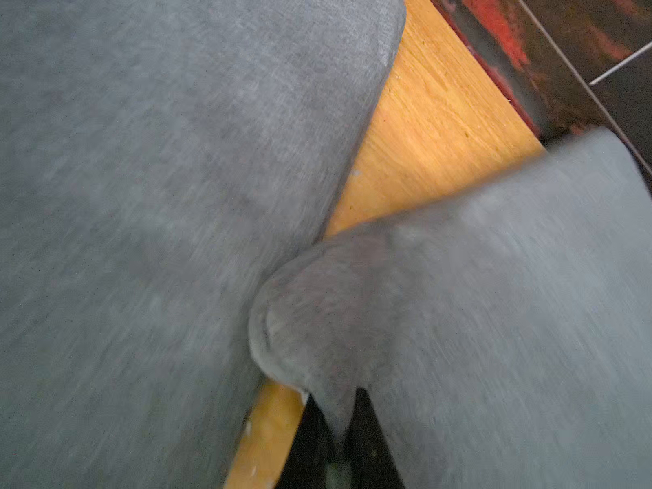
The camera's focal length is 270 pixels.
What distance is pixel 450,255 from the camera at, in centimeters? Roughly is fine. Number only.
15

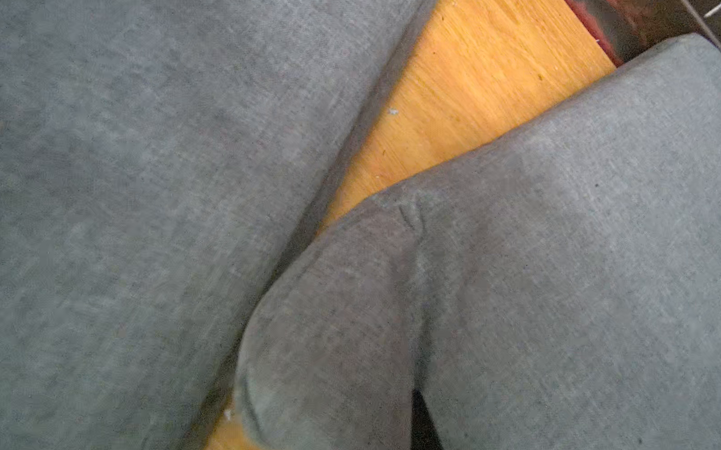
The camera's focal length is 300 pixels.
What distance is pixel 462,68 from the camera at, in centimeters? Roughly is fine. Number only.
17

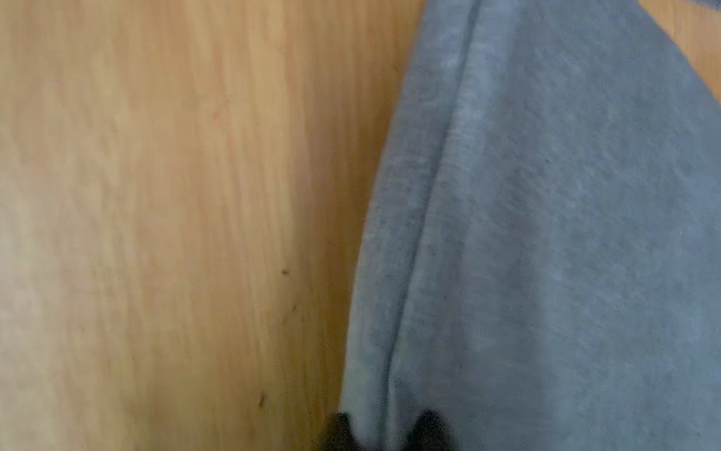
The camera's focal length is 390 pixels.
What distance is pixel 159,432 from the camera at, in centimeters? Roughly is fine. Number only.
10

